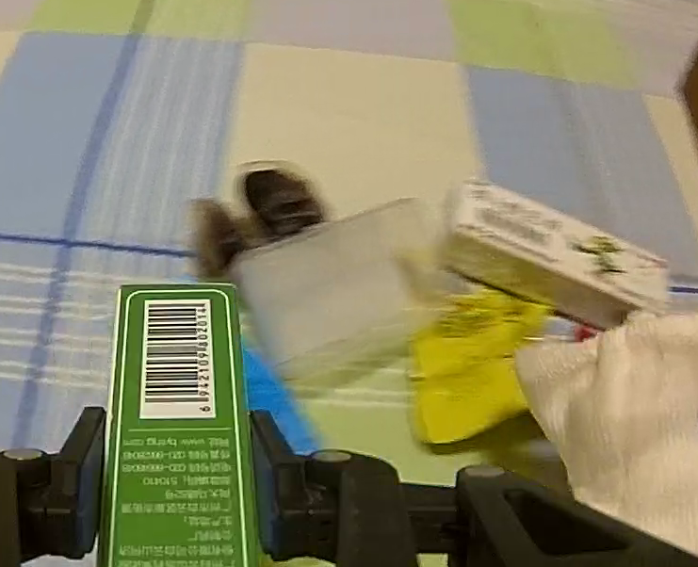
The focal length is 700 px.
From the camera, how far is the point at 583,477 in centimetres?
21.0

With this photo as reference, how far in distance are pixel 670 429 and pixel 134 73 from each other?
349mm

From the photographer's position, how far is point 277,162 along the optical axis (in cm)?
37.5

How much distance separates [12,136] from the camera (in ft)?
1.16

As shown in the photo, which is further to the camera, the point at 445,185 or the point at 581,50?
the point at 581,50

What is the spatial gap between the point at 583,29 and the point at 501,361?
0.35 m

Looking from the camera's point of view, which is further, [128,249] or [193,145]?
[193,145]

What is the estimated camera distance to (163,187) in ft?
1.15

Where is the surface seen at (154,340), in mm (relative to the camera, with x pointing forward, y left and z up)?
(151, 43, -13)

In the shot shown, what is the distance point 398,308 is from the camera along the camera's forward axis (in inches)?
13.04

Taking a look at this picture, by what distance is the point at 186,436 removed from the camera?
134mm

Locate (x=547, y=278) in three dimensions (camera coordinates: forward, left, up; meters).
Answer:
(0.335, -0.098, 0.002)

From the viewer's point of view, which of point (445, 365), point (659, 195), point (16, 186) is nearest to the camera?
point (445, 365)

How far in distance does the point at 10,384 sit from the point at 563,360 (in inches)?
8.66

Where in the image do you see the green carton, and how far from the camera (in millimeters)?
(180, 411), 138 millimeters

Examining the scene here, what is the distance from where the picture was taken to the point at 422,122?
0.42 metres

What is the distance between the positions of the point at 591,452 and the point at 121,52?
356 mm

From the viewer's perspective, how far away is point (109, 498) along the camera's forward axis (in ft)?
0.39
